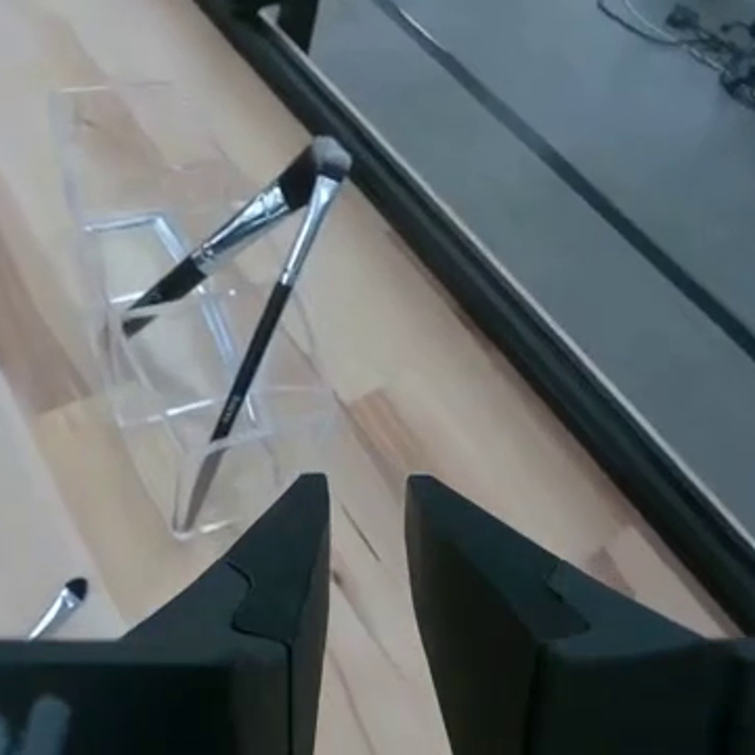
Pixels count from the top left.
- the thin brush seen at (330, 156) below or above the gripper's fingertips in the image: above
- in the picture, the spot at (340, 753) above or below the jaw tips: below
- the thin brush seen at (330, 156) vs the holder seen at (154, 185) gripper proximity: thin brush
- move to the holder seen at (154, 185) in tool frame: 92 mm left, 26 mm up, 296 mm forward
